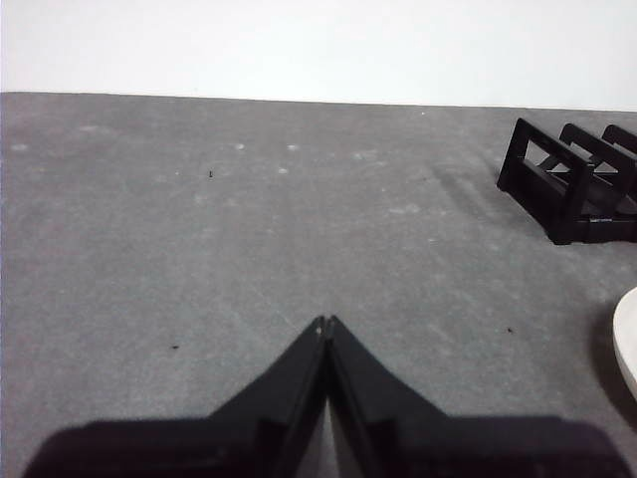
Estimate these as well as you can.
- What's the depth to pixel (409, 282)? I need it in cm. Number only.
= 35.1
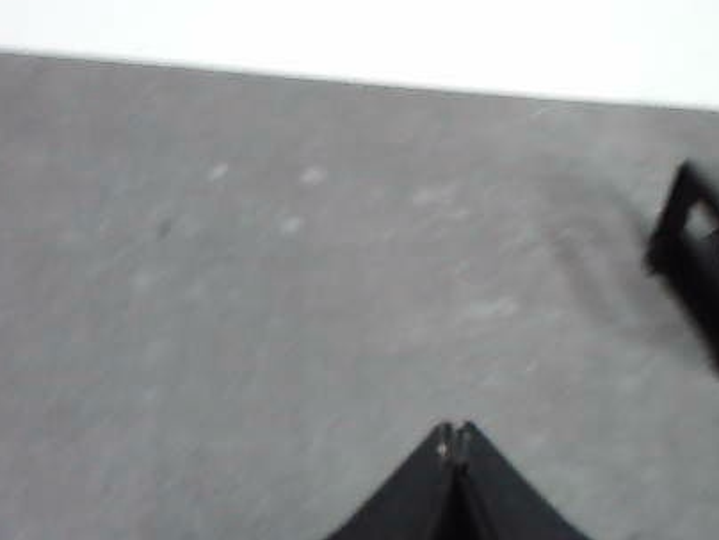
- What's the depth to pixel (410, 319)? I need it in cm. Number only.
= 46.6
